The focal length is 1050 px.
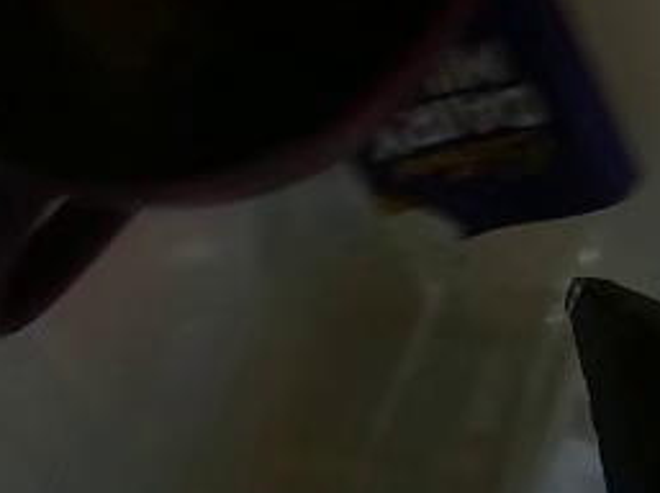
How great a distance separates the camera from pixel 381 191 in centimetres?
24.8

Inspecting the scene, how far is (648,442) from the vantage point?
93mm

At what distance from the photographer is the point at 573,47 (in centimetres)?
21.4

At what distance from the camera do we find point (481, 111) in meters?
0.226

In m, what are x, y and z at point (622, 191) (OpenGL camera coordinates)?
(0.060, 0.012, -0.228)

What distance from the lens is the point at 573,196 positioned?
0.233 meters

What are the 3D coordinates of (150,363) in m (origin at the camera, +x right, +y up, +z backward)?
(-0.044, -0.028, -0.251)

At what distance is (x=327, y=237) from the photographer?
0.970 feet

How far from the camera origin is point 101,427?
23.9 cm

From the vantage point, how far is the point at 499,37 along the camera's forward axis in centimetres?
21.3

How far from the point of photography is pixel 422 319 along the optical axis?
319 millimetres
